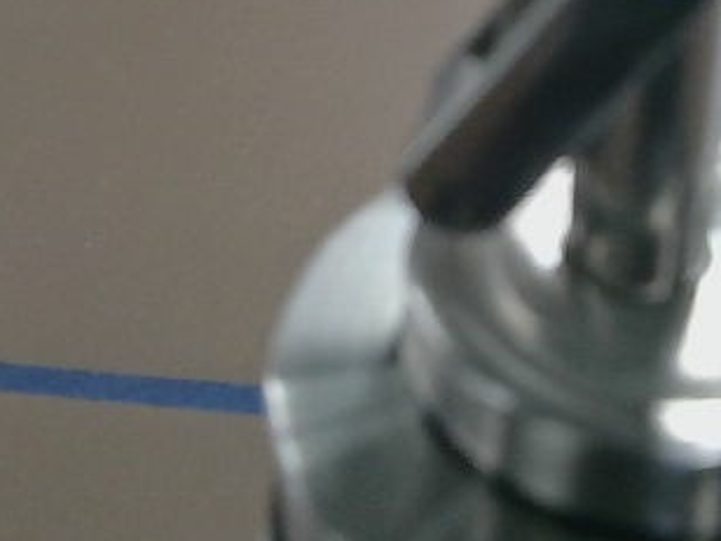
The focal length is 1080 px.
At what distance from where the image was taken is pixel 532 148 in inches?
3.89

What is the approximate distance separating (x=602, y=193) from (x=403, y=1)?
39.2 cm

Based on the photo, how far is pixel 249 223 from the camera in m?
0.361

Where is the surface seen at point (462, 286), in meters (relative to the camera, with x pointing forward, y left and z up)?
(0.112, -0.011, -0.002)

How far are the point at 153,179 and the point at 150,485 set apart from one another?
13.3 cm

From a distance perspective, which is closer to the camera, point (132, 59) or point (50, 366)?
point (50, 366)

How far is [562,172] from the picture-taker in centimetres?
12.0

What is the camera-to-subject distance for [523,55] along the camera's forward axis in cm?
9.4

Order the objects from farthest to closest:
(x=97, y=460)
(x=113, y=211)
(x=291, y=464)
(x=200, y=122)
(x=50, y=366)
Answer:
(x=200, y=122) > (x=113, y=211) > (x=50, y=366) > (x=97, y=460) > (x=291, y=464)

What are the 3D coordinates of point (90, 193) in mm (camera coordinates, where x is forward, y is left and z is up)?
(379, 91, 27)

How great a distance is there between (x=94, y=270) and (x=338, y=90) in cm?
12.6

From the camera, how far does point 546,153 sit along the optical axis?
0.324 ft

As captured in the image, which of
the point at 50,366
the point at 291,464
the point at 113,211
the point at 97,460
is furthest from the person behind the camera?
the point at 113,211

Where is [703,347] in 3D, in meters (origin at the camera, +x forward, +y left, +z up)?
(0.102, -0.033, -0.007)

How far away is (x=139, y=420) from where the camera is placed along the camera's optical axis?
300 millimetres

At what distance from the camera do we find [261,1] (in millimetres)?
483

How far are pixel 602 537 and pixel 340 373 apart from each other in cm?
3.3

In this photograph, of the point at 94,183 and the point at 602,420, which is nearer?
the point at 602,420

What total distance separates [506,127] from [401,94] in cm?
32.5

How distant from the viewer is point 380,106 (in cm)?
41.3

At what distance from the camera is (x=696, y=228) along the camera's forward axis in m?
0.105

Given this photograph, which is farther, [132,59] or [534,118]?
[132,59]

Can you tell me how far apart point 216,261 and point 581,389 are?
10.15 inches
